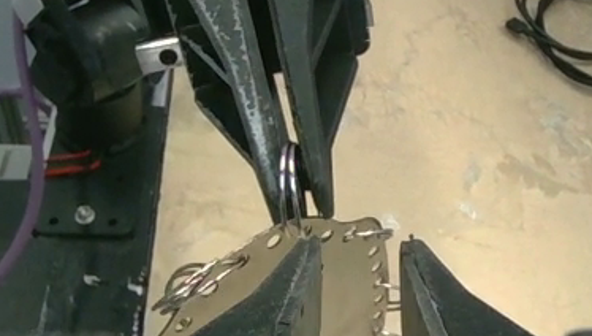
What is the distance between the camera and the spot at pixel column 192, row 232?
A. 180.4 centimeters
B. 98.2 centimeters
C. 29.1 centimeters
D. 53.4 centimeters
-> D. 53.4 centimeters
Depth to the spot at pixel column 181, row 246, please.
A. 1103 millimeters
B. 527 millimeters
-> B. 527 millimeters
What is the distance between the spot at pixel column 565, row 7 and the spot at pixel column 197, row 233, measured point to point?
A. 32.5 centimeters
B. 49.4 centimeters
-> B. 49.4 centimeters
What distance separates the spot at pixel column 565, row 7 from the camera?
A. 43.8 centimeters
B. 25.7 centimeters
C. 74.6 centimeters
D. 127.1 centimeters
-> C. 74.6 centimeters
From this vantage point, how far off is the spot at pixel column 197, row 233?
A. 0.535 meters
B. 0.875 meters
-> A. 0.535 meters
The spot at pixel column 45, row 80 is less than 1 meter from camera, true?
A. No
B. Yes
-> B. Yes
